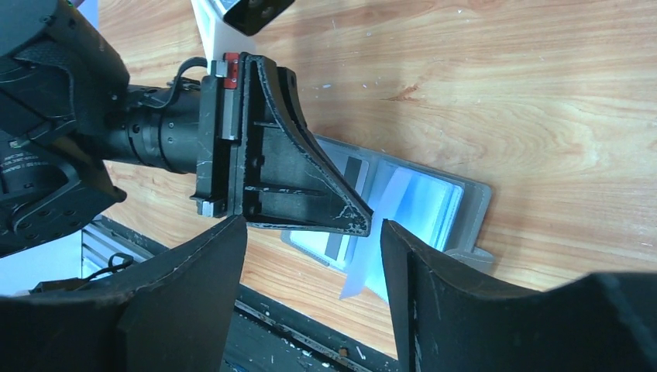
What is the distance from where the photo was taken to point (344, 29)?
27.4cm

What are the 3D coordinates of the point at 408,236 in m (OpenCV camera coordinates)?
(0.029, 0.018, 0.115)

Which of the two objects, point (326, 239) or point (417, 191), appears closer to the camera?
point (417, 191)

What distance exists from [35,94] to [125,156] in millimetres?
62

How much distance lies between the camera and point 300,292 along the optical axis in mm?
315

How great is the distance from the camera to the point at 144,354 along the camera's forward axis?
0.067 metres

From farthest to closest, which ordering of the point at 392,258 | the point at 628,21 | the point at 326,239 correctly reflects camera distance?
the point at 326,239
the point at 628,21
the point at 392,258

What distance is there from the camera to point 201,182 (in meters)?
0.193

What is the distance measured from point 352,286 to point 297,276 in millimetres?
68

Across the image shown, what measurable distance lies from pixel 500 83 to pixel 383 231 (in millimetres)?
138

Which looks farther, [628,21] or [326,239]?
[326,239]

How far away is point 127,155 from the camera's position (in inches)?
8.61

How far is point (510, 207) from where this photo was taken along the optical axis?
206mm

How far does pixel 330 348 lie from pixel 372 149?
0.611ft

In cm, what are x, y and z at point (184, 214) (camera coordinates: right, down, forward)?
(-18.3, 3.9, 43.2)

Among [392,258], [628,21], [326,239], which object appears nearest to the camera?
[392,258]

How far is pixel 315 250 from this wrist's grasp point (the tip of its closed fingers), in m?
0.144

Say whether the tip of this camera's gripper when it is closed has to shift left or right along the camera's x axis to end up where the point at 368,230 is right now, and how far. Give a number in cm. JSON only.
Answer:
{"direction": "right", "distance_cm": 3.3}

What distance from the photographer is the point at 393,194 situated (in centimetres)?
23.9

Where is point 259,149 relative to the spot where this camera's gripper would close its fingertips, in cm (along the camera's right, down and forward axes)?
(-3.4, -3.9, 5.3)

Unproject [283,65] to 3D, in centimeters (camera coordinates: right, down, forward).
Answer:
(-4.0, -11.3, 31.7)

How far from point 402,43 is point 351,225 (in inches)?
5.54

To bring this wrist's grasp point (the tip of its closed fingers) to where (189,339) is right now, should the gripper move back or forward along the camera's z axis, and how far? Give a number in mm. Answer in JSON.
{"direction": "back", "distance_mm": 61}

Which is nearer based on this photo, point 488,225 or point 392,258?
point 392,258

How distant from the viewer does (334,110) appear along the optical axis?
0.284 m

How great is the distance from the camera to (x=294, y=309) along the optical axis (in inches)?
12.81

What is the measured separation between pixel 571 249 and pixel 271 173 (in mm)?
181
